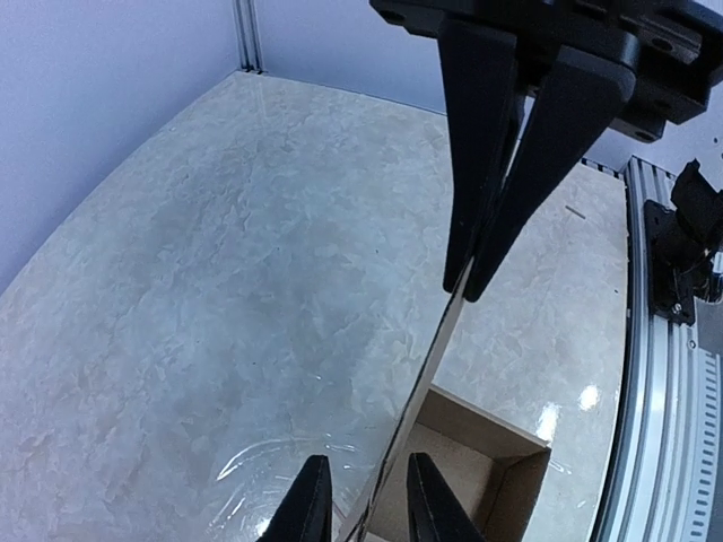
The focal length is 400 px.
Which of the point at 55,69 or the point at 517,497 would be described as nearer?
the point at 517,497

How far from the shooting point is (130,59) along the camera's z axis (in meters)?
0.467

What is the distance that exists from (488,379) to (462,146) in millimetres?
286

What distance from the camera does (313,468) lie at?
85 millimetres

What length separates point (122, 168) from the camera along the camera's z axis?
50.5cm

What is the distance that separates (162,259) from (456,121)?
1.326 feet

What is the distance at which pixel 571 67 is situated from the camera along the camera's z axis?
0.073 m

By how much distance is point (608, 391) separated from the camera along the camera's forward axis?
1.068 ft

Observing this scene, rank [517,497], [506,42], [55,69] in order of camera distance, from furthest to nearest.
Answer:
[55,69]
[517,497]
[506,42]

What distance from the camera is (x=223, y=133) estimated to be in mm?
546

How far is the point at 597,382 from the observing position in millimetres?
332

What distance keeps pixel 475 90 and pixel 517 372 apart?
31.0cm

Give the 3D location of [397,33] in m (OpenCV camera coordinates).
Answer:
(0.056, -0.390, 0.572)

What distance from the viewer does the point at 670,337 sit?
1.165 feet

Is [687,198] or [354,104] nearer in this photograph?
[687,198]

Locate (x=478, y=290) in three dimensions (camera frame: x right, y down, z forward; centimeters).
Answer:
(3.5, 0.6, 11.8)

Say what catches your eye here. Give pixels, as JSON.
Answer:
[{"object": "cardboard", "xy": [444, 331]}]

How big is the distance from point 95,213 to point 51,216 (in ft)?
0.266
